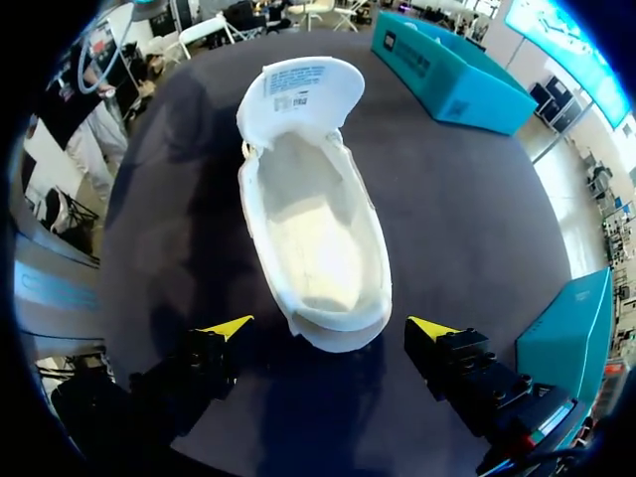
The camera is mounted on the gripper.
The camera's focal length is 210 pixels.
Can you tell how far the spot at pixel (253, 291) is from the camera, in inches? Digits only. 8
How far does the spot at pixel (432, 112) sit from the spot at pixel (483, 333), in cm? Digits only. 38
